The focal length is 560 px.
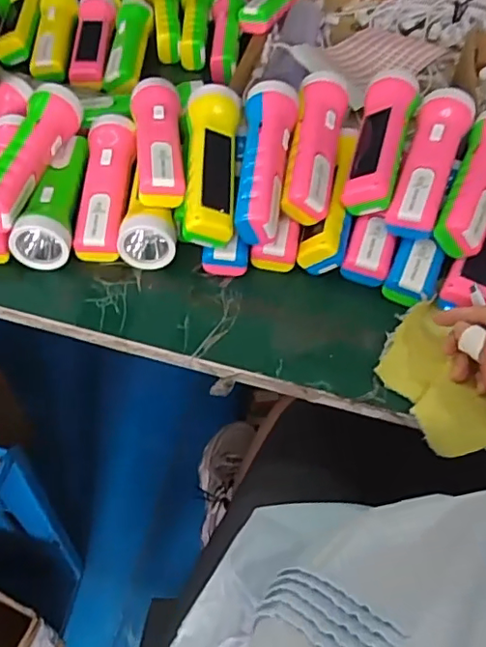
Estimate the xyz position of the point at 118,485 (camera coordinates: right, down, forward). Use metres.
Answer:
(-0.300, 0.388, 1.333)

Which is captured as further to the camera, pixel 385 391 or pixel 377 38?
pixel 377 38

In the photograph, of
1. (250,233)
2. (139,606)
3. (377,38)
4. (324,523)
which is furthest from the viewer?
(139,606)

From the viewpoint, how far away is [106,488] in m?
1.319

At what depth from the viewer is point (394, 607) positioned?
0.634 feet

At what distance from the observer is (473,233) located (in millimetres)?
497

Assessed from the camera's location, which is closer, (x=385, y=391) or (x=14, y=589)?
(x=385, y=391)

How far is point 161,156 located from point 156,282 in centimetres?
11.5

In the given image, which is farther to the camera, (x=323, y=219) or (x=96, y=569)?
(x=96, y=569)

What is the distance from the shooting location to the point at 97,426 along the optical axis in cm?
135.2

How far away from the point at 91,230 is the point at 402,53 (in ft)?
1.626

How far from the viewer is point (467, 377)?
0.471m

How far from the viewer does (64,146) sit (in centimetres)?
56.3

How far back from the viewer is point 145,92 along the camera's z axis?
56.2 centimetres

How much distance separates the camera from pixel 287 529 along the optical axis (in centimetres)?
44.1

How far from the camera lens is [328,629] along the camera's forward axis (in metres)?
0.197

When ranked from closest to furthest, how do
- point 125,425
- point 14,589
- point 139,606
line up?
point 14,589, point 139,606, point 125,425

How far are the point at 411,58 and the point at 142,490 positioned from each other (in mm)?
1076

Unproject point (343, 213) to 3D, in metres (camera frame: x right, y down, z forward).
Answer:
(0.093, -0.103, 0.530)

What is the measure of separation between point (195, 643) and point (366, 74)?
0.642m

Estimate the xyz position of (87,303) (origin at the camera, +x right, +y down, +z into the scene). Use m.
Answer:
(-0.141, -0.018, 0.498)

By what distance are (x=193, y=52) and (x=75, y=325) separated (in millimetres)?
435

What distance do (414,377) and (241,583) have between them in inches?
8.78
